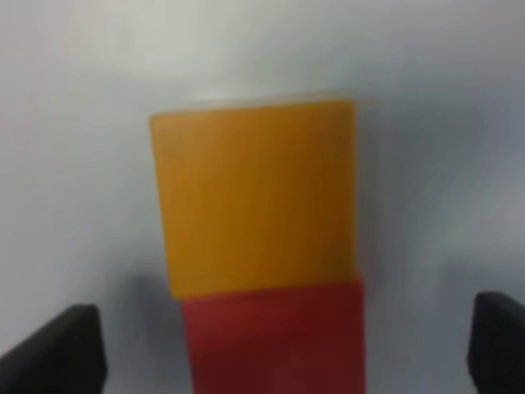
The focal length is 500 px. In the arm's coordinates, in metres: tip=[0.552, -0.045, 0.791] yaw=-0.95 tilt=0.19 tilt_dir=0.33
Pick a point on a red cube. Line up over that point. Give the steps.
Red cube: at (276, 336)
Going straight down, the gripper lands at: (274, 322)
Gap right in the picture ≈ 0.000 m
Gap up in the picture ≈ -0.001 m
Picture right, in the arm's axes = (cos(yaw), sin(yaw)) = (cos(-0.95), sin(-0.95)) = (0.582, -0.813)
Picture up, in the arm's axes = (-sin(yaw), cos(yaw)) = (0.813, 0.582)
Move = gap right × picture right + gap up × picture up = 0.000 × (0.582, -0.813) + (-0.001) × (0.813, 0.582) = (-0.001, -0.001) m
Target = tip + move = (0.552, -0.045) + (-0.001, -0.001) = (0.551, -0.046) m
Length of the move = √((-0.001)² + (-0.001)²) = 0.001 m
Lined up to begin with (within 0.02 m)? 0.001 < 0.02, so yes
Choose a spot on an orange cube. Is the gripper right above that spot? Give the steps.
Orange cube: at (258, 197)
Going straight down, the gripper lands at: (274, 322)
Gap right in the picture ≈ -0.005 m
Gap up in the picture ≈ 0.033 m
Picture right, in the arm's axes = (cos(yaw), sin(yaw)) = (cos(-0.95), sin(-0.95)) = (0.582, -0.813)
Picture up, in the arm's axes = (-sin(yaw), cos(yaw)) = (0.813, 0.582)
Move = gap right × picture right + gap up × picture up = -0.005 × (0.582, -0.813) + 0.033 × (0.813, 0.582) = (0.024, 0.023) m
Target = tip + move = (0.552, -0.045) + (0.024, 0.023) = (0.576, -0.022) m
Length of the move = √(0.024² + 0.023²) = 0.033 m
Lined up (within 0.02 m)? 0.033 ≥ 0.02, so no
